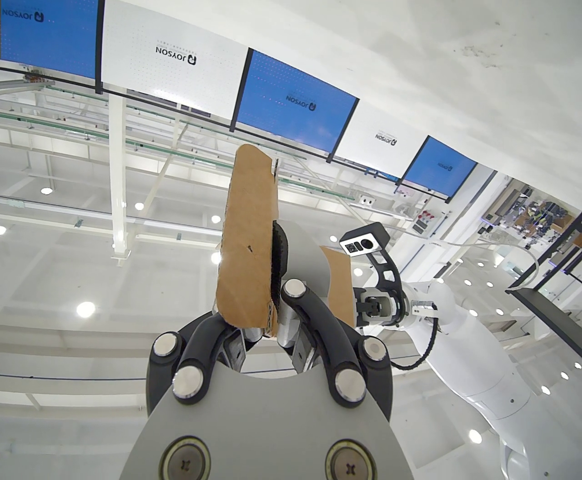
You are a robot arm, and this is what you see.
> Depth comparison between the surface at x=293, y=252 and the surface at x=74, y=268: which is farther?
the surface at x=74, y=268
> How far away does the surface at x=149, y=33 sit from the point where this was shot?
approx. 1.76 metres
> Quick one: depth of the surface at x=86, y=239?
approx. 3.58 metres
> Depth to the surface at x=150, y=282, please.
approx. 3.52 metres
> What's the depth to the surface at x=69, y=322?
approx. 2.89 metres
